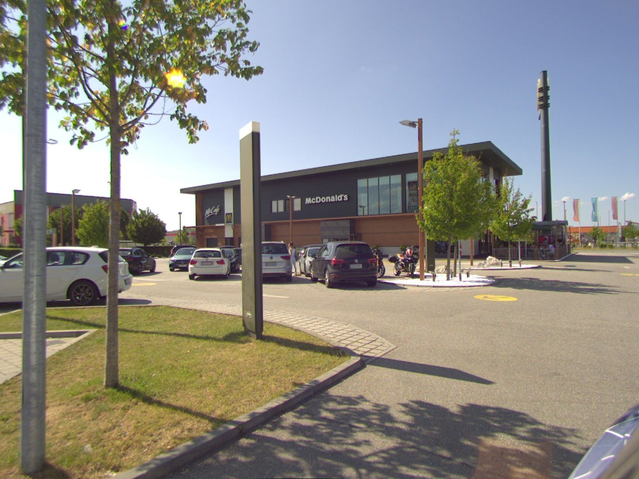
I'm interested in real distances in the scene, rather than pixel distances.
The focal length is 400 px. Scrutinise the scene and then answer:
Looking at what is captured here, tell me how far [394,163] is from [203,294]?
2962 cm

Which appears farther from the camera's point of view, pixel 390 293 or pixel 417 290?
pixel 417 290

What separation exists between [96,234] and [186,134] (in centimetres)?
3020

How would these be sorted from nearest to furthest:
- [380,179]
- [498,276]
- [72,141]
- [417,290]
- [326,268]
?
[72,141] → [417,290] → [326,268] → [498,276] → [380,179]

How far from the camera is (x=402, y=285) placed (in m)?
13.9

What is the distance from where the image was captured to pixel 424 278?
15027mm

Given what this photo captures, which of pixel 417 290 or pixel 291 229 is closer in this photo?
pixel 417 290

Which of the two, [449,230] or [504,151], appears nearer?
[449,230]

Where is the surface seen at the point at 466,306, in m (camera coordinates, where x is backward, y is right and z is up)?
(-9.11, 3.30, -1.46)

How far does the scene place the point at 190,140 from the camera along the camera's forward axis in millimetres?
4670

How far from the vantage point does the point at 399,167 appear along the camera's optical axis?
3853cm

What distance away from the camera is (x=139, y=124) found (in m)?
4.31

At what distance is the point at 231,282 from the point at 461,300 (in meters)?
9.40

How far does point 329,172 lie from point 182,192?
23930mm

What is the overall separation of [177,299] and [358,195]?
1268 inches

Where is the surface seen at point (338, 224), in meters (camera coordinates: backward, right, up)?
(-41.17, 1.94, 1.44)

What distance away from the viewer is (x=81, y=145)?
357 centimetres

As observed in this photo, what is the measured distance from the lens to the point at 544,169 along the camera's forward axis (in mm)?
45794

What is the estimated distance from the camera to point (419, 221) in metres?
14.8

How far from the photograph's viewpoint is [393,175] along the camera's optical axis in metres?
39.5

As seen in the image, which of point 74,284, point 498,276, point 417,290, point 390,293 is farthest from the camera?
point 498,276

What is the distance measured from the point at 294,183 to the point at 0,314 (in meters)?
38.4

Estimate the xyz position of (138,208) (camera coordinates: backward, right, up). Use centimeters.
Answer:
(-5459, -2545, 415)
